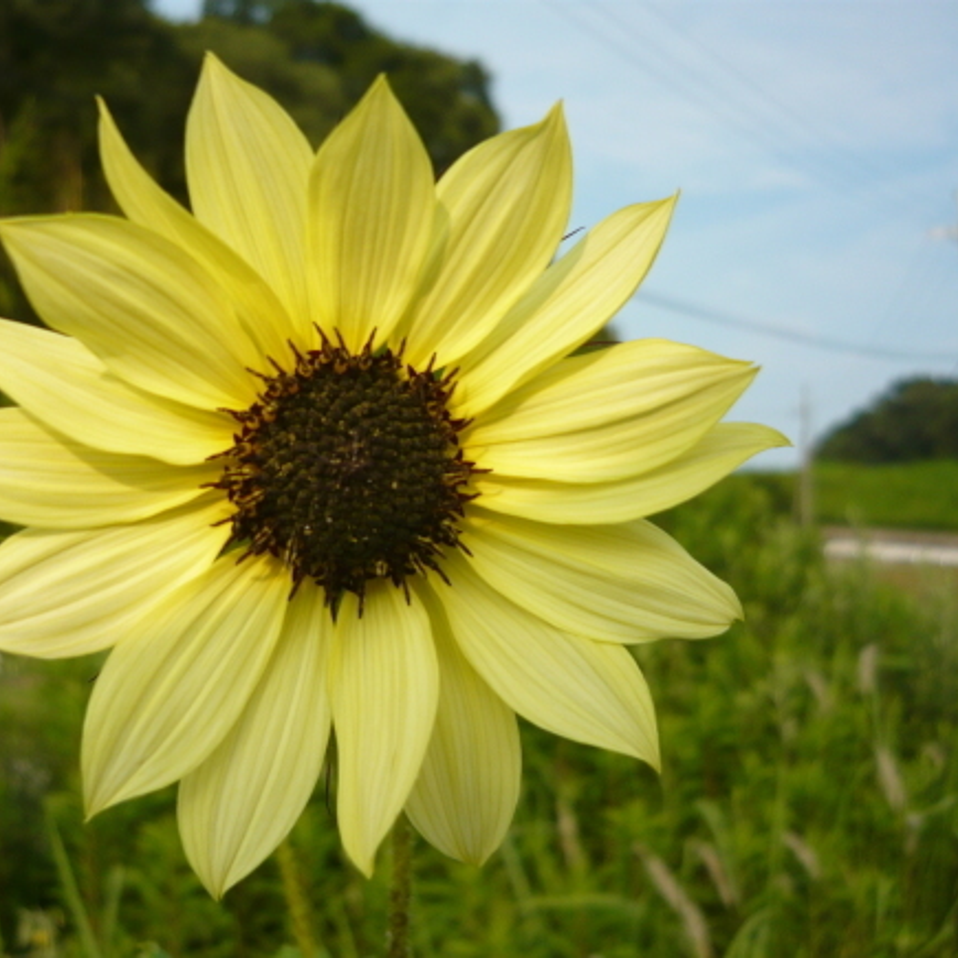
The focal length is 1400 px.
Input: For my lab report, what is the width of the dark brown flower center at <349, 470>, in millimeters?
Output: 44 mm
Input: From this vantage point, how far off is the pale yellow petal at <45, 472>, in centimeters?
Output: 22.4 cm
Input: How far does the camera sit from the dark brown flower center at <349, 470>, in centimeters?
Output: 22.6 cm
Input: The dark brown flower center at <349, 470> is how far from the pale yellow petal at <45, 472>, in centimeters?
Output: 4.9 cm
